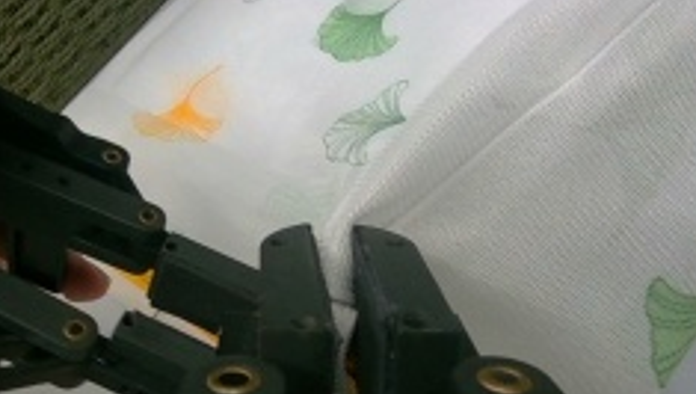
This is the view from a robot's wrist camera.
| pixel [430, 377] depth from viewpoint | 7.6 centimeters |
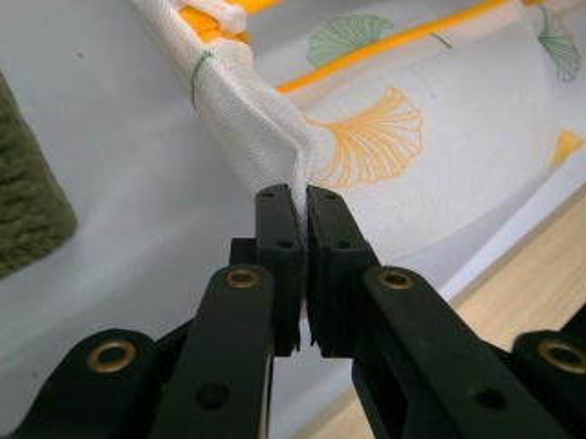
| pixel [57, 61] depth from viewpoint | 15.9 centimeters |
